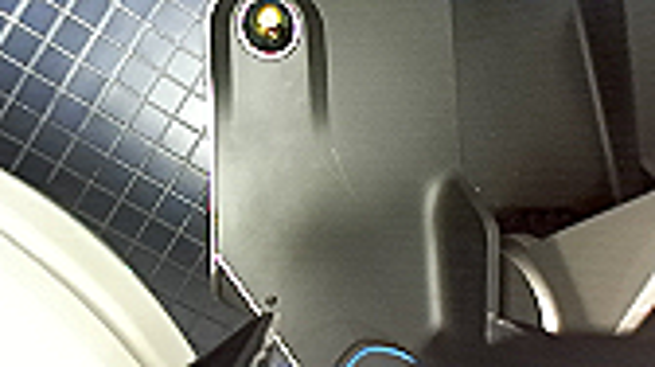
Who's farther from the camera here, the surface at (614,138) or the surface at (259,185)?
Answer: the surface at (614,138)
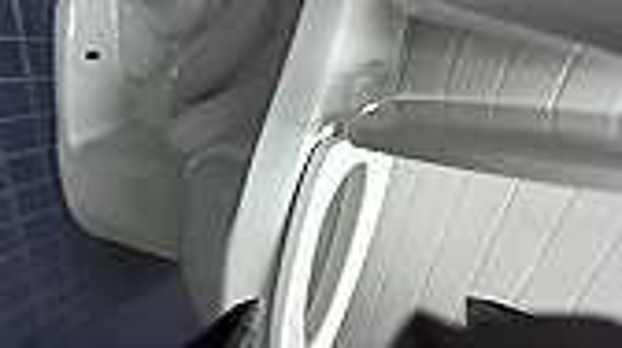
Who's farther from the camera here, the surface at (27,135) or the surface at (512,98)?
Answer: the surface at (512,98)
